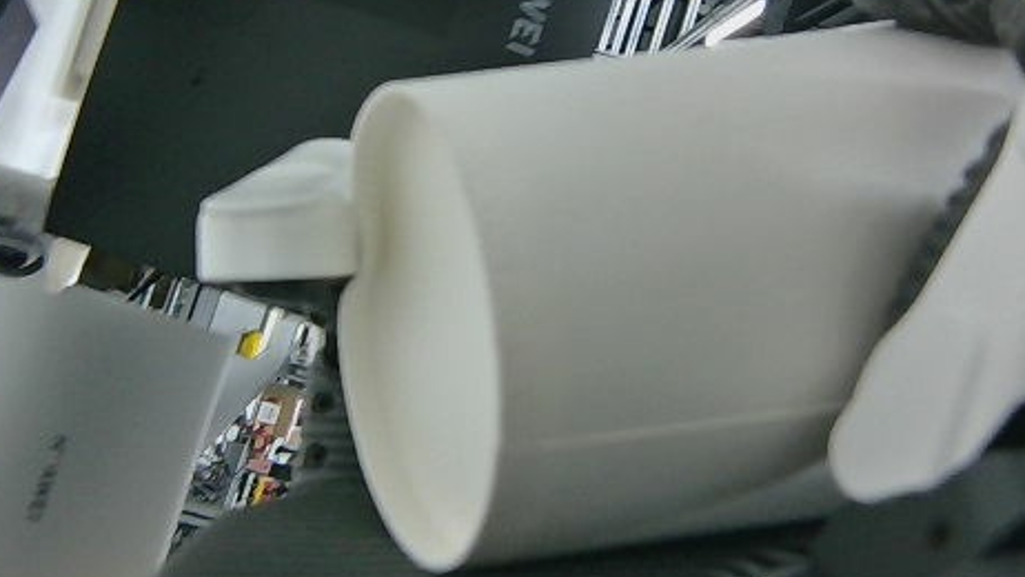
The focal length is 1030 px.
Edge to edge, how wide is the white cup?
[A] 12 cm [B] 7 cm [C] 20 cm
Answer: B
